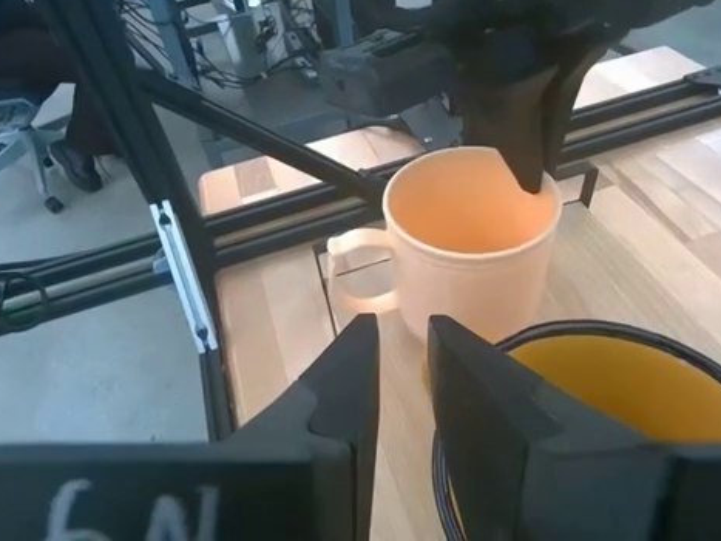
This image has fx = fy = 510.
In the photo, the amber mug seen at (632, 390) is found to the right of the gripper.
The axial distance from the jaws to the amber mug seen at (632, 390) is 7.6 cm.
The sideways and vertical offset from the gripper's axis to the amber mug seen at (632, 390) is 10.0 cm to the right and 6.4 cm down.
